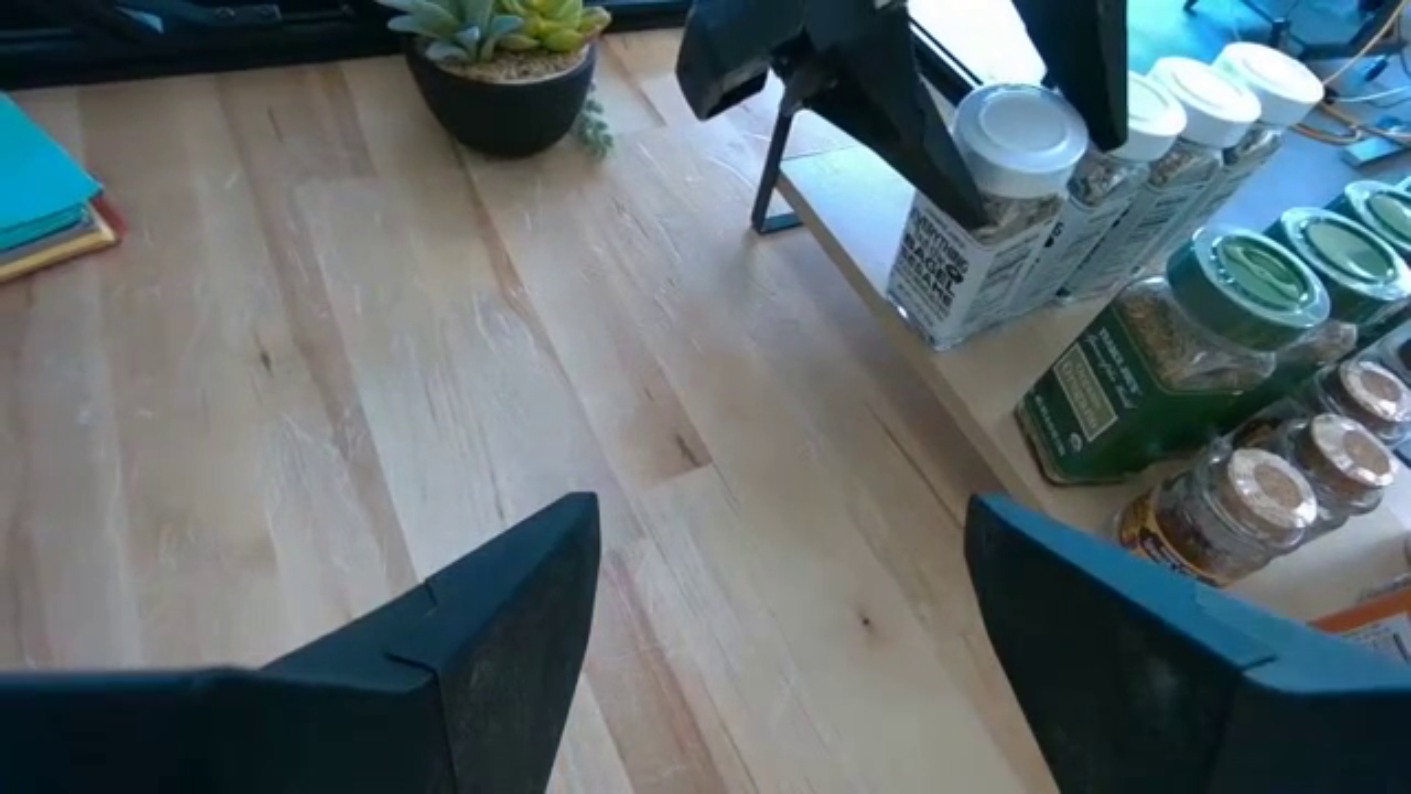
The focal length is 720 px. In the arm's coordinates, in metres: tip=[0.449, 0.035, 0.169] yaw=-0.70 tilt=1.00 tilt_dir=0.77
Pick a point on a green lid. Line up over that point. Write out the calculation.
Green lid: at (1246, 290)
Where the gripper would land: (664, 743)
Offset right in the image ≈ 0.157 m
Offset up in the image ≈ 0.106 m
Image right, in the arm's axes = (cos(yaw), sin(yaw)) = (cos(-0.70), sin(-0.70)) = (0.765, -0.644)
Image up, in the arm's axes = (-sin(yaw), cos(yaw)) = (0.644, 0.765)
Move = offset right · image right + offset up · image up = 0.157 · (0.765, -0.644) + 0.106 · (0.644, 0.765) = (0.188, -0.020) m
New position = tip + move = (0.449, 0.035) + (0.188, -0.020) = (0.637, 0.015) m
Distance to move = √(0.188² + (-0.020)²) = 0.189 m
Lined up already (within 0.02 m)? 0.189 ≥ 0.02, so no
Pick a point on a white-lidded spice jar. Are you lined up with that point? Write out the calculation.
White-lidded spice jar: at (1021, 131)
Where the gripper would land: (664, 743)
Offset right in the image ≈ 0.097 m
Offset up in the image ≈ 0.166 m
Image right, in the arm's axes = (cos(yaw), sin(yaw)) = (cos(-0.70), sin(-0.70)) = (0.765, -0.644)
Image up, in the arm's axes = (-sin(yaw), cos(yaw)) = (0.644, 0.765)
Move = offset right · image right + offset up · image up = 0.097 · (0.765, -0.644) + 0.166 · (0.644, 0.765) = (0.181, 0.065) m
New position = tip + move = (0.449, 0.035) + (0.181, 0.065) = (0.630, 0.100) m
Distance to move = √(0.181² + 0.065²) = 0.192 m
Lined up (within 0.02 m)? 0.192 ≥ 0.02, so no
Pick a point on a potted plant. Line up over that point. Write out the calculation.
Potted plant: at (501, 54)
Where the gripper would land: (664, 743)
Offset right in the image ≈ -0.107 m
Offset up in the image ≈ 0.306 m
Image right, in the arm's axes = (cos(yaw), sin(yaw)) = (cos(-0.70), sin(-0.70)) = (0.765, -0.644)
Image up, in the arm's axes = (-sin(yaw), cos(yaw)) = (0.644, 0.765)
Move = offset right · image right + offset up · image up = -0.107 · (0.765, -0.644) + 0.306 · (0.644, 0.765) = (0.115, 0.303) m
New position = tip + move = (0.449, 0.035) + (0.115, 0.303) = (0.564, 0.338) m
Distance to move = √(0.115² + 0.303²) = 0.324 m
Lined up already (within 0.02 m)? 0.324 ≥ 0.02, so no
